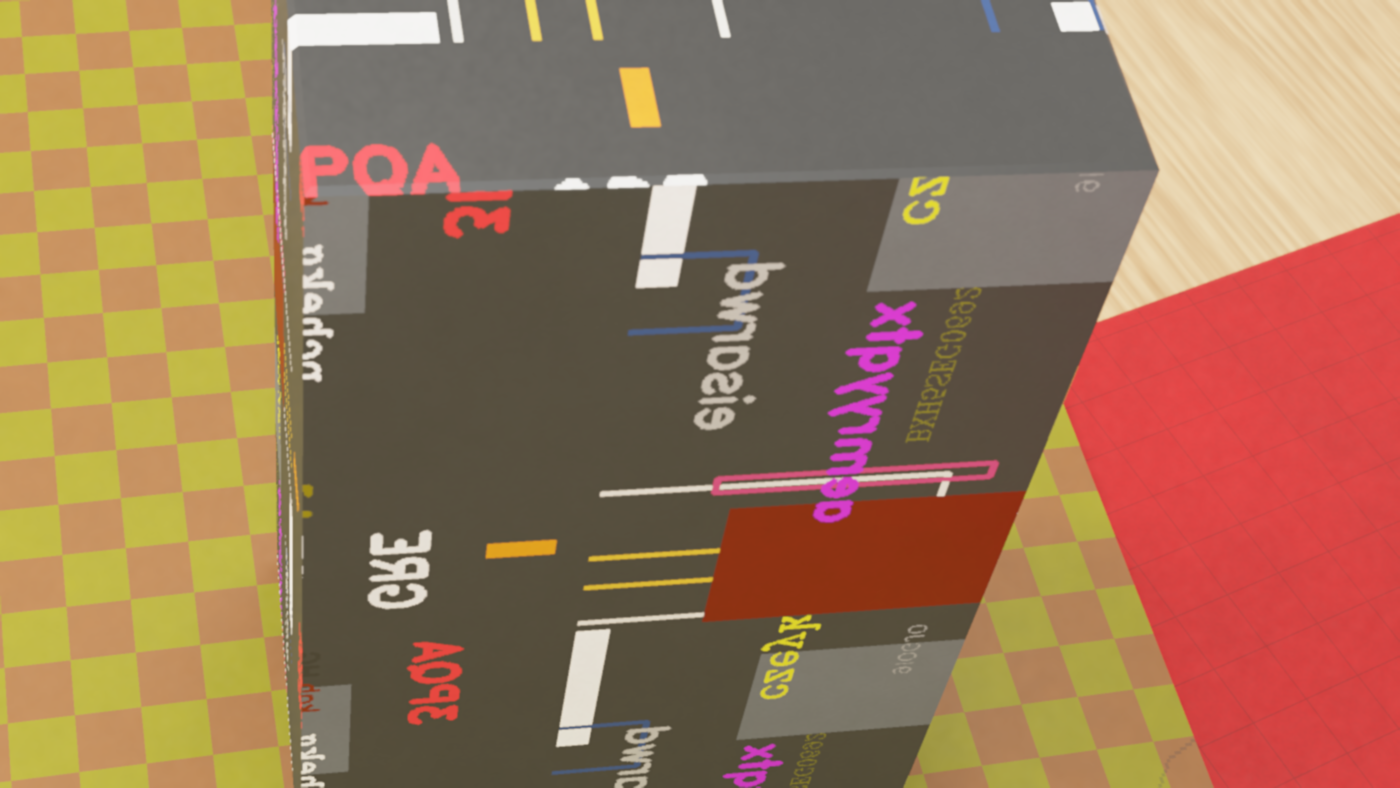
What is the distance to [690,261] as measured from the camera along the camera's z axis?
27.2cm

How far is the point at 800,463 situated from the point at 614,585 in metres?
0.034

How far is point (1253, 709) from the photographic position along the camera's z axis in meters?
0.430

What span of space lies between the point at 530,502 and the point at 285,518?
0.073m

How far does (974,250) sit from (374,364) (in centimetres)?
7.2

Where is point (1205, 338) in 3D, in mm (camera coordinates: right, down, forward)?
(103, -11, 484)

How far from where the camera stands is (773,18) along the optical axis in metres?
0.278

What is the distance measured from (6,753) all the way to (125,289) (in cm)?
10.1

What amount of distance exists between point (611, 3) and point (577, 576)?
83 mm

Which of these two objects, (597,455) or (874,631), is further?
(874,631)

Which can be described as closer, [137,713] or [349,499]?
[349,499]

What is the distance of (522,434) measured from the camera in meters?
0.293

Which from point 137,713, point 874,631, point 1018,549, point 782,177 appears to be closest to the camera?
point 782,177

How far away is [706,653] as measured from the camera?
0.342 meters

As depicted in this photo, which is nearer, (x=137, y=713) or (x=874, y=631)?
(x=874, y=631)

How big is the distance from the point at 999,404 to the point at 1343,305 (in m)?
0.214

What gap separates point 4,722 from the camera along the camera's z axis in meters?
0.394

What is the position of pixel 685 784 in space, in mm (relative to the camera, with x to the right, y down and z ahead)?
(-2, 62, 373)

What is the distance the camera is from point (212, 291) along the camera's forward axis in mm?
456

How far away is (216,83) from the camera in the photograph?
0.490 metres

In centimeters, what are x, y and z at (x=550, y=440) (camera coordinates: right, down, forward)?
(-1.9, 0.6, 29.5)

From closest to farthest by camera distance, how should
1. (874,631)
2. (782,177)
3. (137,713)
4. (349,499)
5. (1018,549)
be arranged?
(782,177), (349,499), (874,631), (137,713), (1018,549)

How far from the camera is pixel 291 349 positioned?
307 millimetres
